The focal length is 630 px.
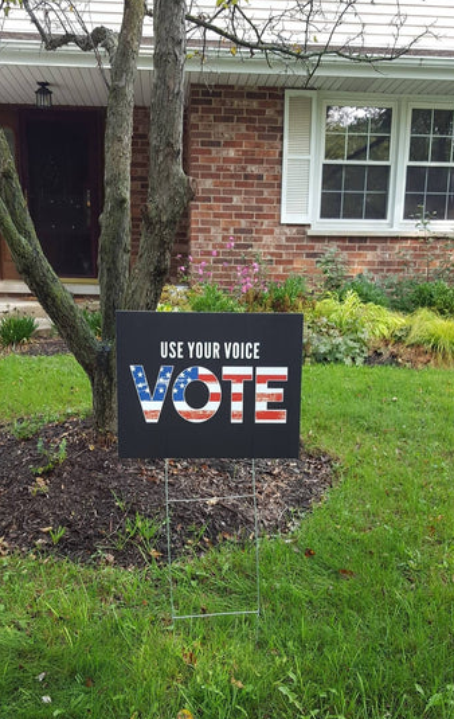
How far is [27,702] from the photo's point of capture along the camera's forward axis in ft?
6.87

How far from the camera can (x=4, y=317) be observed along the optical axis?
811 cm

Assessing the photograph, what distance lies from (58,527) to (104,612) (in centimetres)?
65

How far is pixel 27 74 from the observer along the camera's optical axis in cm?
828

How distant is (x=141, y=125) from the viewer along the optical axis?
997 cm

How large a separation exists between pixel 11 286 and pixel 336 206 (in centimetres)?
504

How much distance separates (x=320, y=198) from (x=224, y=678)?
305 inches

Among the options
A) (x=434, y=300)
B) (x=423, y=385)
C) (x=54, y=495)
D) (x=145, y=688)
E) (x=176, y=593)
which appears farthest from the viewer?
(x=434, y=300)

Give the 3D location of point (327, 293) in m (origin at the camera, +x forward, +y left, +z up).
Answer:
(8.42, -1.34, 0.88)

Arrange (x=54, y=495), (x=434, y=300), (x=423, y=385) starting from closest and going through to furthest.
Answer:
(x=54, y=495) < (x=423, y=385) < (x=434, y=300)

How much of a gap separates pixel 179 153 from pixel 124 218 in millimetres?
503

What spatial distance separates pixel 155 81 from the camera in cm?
333

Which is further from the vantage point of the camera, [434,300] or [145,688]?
[434,300]

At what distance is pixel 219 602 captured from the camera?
8.55ft

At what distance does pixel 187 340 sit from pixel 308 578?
4.09ft

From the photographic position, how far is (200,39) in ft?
27.8

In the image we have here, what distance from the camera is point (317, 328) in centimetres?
723

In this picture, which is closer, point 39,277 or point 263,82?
point 39,277

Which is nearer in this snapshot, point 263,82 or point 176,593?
point 176,593

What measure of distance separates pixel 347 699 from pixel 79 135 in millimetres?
9901

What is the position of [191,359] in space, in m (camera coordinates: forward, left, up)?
(2.35, 0.13, 0.00)

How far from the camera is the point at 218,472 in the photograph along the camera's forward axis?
3718 mm

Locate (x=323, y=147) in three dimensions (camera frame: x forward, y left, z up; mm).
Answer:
(8903, -1359, 2999)
